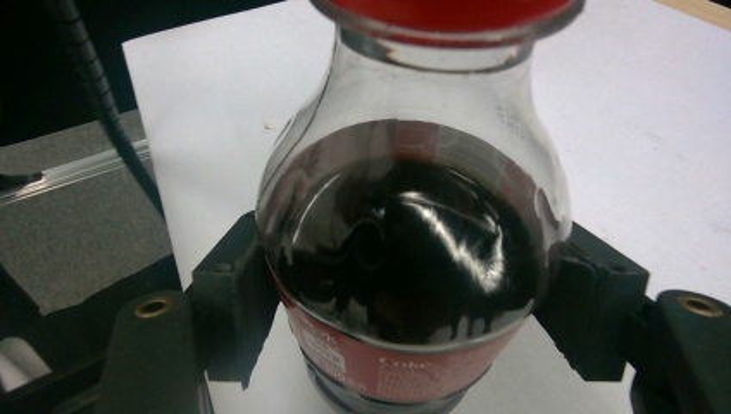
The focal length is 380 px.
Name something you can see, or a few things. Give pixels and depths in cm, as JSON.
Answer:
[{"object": "cola bottle", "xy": [414, 250], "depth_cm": 6.7}]

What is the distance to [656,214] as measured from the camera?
21.7 centimetres

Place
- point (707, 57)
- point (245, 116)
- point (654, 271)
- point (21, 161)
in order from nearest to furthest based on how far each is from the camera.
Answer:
point (654, 271)
point (245, 116)
point (707, 57)
point (21, 161)

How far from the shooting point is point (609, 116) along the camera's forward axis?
0.894 ft

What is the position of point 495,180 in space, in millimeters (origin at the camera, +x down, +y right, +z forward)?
(-5, 24, 68)

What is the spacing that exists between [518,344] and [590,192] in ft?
0.371

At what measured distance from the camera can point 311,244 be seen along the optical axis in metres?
0.072

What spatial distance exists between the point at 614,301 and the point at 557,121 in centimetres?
23.1

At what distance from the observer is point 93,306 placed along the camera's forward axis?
26.6 cm

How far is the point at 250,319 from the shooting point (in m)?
0.079

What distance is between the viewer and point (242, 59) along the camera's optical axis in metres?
0.335

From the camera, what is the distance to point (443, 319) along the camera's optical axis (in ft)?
0.226

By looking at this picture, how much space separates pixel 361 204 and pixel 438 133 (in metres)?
0.019

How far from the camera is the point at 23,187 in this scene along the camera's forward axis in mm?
1028

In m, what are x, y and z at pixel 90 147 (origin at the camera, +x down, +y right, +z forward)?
(-0.181, -0.843, 1.142)

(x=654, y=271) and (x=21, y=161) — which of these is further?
(x=21, y=161)

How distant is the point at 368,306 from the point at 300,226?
0.065ft

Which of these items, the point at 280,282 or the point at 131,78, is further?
the point at 131,78
